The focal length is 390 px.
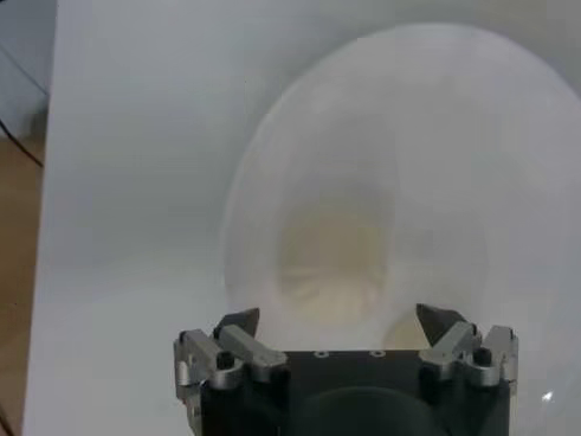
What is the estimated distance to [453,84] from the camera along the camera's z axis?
270 millimetres

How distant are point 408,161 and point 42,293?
260mm

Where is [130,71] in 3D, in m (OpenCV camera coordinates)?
(-0.100, -0.092, 0.254)

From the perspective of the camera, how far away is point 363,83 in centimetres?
25.8

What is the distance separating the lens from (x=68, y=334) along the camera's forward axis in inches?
10.27

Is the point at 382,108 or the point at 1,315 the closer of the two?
the point at 382,108

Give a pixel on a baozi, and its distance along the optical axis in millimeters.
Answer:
(331, 276), 274 millimeters

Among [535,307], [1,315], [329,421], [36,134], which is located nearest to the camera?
[329,421]

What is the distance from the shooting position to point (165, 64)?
0.26 metres

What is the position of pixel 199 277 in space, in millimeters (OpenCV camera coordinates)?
(-61, 41, 269)

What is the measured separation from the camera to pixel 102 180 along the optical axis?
257 mm

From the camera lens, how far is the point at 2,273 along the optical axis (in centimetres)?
98.0

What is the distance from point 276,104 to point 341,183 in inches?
2.72

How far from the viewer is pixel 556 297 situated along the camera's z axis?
0.31 m

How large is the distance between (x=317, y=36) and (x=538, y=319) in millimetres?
284

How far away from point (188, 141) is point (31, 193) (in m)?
0.89

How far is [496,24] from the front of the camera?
286mm

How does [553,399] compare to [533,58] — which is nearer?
[533,58]

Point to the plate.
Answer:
(497, 154)
